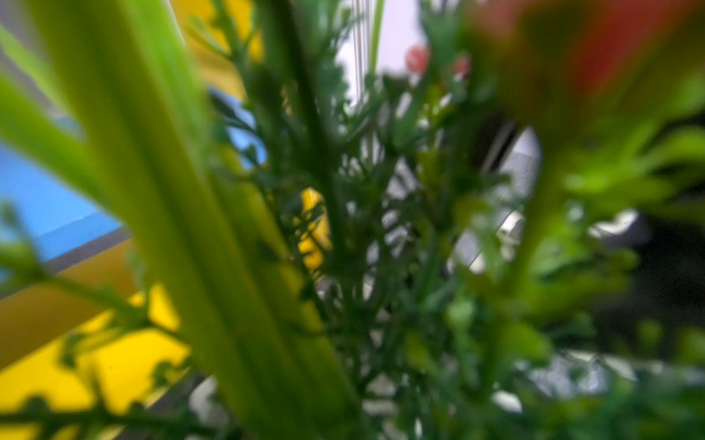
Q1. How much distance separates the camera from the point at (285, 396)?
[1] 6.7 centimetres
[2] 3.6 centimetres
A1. [1] 6.7 centimetres

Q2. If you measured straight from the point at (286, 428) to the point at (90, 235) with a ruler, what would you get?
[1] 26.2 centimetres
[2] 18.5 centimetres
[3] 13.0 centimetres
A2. [3] 13.0 centimetres

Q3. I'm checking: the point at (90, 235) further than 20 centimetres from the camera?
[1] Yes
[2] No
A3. [2] No

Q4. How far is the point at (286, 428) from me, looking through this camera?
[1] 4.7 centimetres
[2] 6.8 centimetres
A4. [2] 6.8 centimetres

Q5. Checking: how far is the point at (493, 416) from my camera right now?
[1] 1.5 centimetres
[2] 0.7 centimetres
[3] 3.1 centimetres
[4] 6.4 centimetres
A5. [4] 6.4 centimetres

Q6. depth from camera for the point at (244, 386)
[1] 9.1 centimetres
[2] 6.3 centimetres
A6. [2] 6.3 centimetres

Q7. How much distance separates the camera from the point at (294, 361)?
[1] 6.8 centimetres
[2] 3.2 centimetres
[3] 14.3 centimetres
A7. [1] 6.8 centimetres

